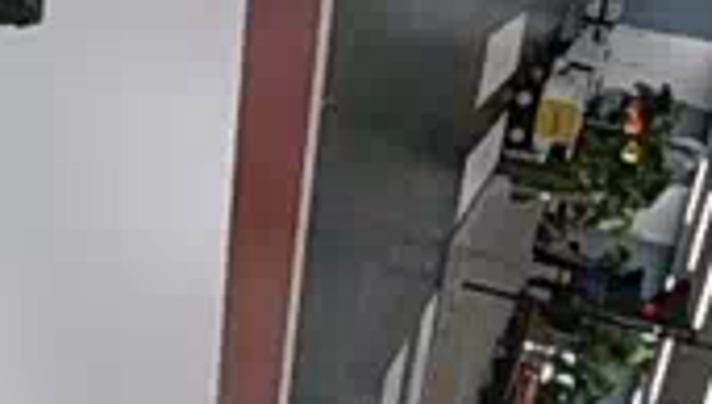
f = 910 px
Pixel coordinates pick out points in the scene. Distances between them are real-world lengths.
point x=401, y=35 → point x=276, y=268 length: 147 centimetres.
point x=276, y=268 distance from viewpoint: 326 centimetres.
farthest of point x=655, y=72 and point x=480, y=376: Point x=655, y=72.
point x=401, y=35 observed depth: 421 centimetres.
